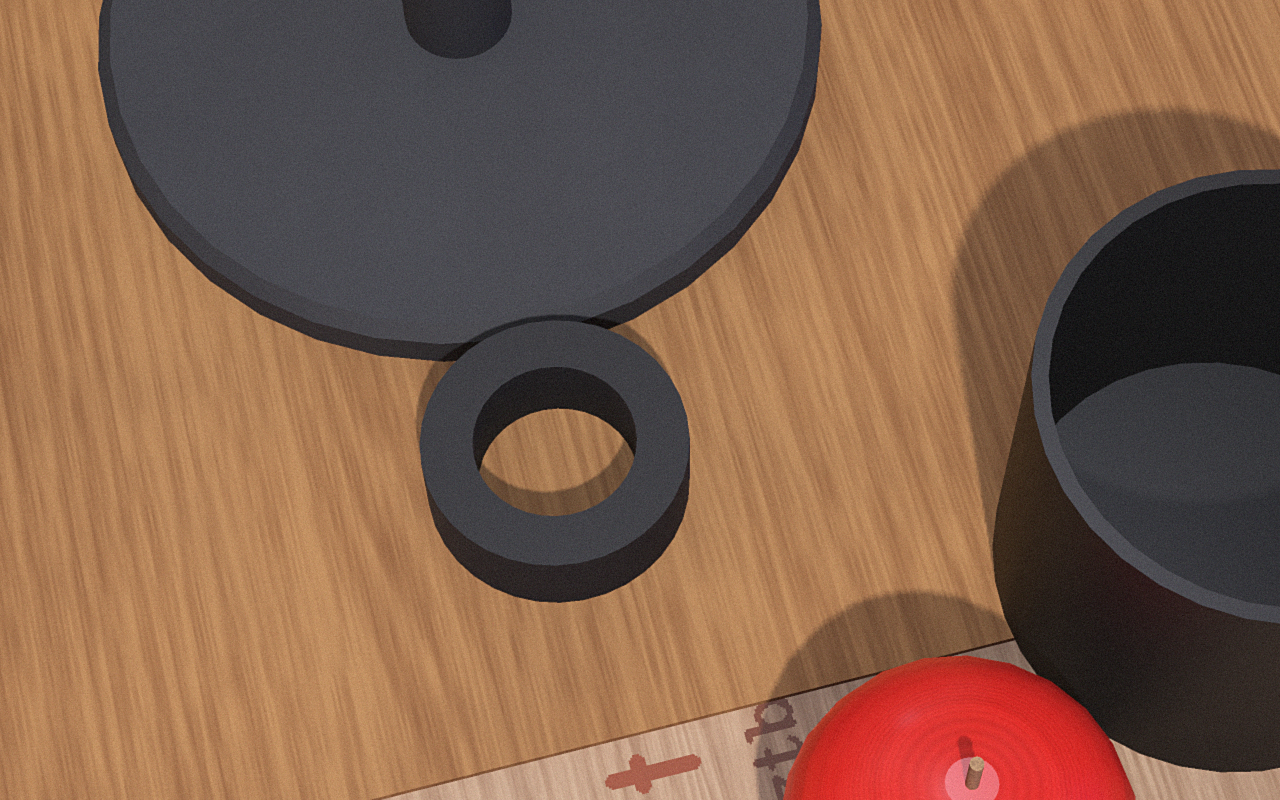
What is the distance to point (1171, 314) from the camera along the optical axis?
58.7cm

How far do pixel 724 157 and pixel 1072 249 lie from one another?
0.245 feet

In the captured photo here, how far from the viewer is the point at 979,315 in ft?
2.028

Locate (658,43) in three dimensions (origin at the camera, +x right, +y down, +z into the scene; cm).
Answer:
(0.4, -7.5, 63.1)

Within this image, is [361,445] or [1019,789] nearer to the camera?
[1019,789]

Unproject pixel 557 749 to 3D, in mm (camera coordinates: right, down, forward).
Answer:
(-16, 67, 579)

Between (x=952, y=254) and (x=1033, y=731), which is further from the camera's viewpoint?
(x=952, y=254)

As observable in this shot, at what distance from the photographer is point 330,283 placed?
23.93 inches

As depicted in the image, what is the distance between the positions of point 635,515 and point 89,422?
11.6 cm

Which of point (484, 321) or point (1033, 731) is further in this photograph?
point (484, 321)

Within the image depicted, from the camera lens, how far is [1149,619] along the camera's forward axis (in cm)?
52.3

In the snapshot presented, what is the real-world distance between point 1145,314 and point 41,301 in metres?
0.225

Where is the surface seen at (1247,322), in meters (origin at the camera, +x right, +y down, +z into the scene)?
(0.119, -0.015, 0.591)

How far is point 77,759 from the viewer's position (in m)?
0.579

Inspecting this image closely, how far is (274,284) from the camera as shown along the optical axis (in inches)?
23.94

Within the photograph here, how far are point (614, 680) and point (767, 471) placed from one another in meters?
0.054

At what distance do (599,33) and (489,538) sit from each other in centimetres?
11.9

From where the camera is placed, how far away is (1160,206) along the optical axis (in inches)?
21.32

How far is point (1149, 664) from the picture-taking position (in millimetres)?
539

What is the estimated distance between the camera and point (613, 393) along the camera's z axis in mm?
593

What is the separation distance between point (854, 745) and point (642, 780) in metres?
0.066
